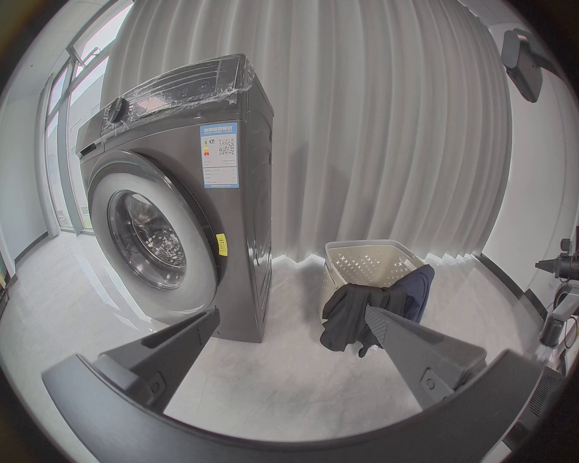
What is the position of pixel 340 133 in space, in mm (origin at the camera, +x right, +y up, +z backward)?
(258, 498, -704)

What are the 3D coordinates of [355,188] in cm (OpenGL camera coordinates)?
(35.5, 22.9, -79.2)

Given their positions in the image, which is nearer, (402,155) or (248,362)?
(248,362)

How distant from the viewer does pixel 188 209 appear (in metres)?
0.248

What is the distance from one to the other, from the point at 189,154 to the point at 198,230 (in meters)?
0.139

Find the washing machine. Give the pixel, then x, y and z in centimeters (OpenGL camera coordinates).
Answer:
(199,199), at (-17.1, 6.1, -27.3)

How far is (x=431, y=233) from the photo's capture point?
3.084ft

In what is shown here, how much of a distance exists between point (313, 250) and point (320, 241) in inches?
3.46

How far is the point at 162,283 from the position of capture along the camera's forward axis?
0.400m

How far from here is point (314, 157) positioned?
0.730m

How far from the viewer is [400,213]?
2.800 ft

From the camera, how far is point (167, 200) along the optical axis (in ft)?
0.805

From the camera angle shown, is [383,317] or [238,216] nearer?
[383,317]

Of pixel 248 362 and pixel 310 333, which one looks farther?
pixel 310 333

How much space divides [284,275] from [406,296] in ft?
2.153

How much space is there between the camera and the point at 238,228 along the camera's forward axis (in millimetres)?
300

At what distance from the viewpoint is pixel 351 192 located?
31.09 inches

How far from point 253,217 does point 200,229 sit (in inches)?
4.55
